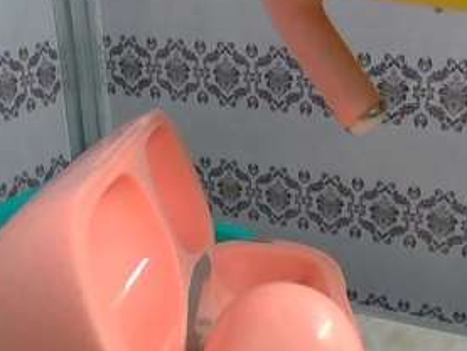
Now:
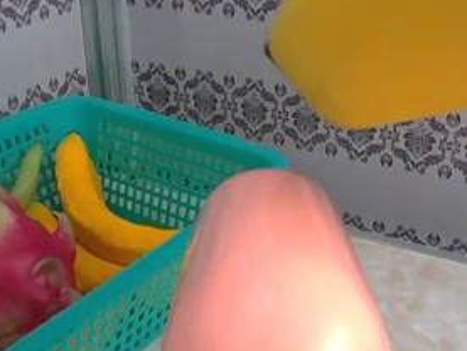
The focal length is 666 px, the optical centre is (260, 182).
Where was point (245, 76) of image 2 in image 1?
[220, 157]
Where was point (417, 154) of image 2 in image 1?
[383, 225]
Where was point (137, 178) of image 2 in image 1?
hidden
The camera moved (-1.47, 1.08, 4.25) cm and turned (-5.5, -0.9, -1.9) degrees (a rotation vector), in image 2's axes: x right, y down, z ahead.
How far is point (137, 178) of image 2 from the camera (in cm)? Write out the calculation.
Match in image 1: hidden, so can't triangulate
Depth ≈ 61.5 cm
